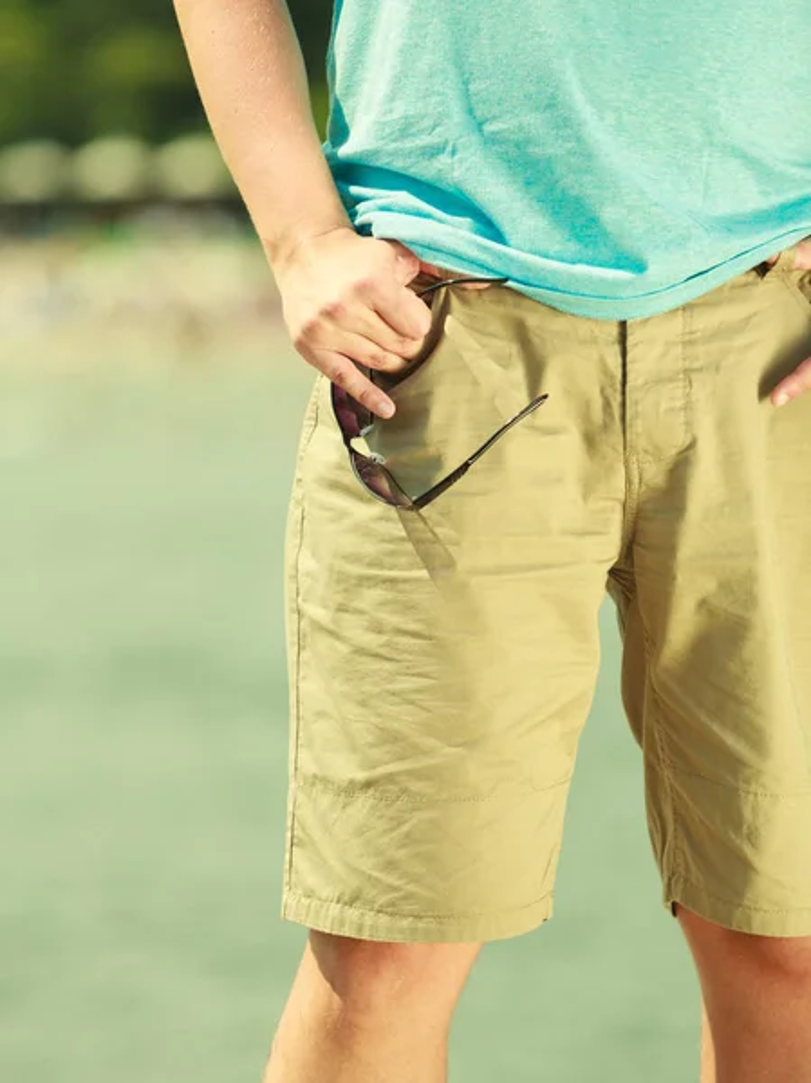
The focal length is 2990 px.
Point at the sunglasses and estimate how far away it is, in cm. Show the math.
Location: (374, 462)
Edge pixels: (367, 491), (506, 278)
Span in pixels = sqrt((506 - 367)^2 + (491 - 278)^2) = 254 px
True span: about 21.0 cm
Depth = focal length * true span / span in pixels = 2990 * 21.0 / 254 = 247.2 cm
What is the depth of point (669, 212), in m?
2.454
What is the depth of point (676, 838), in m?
2.595
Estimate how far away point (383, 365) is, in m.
2.471
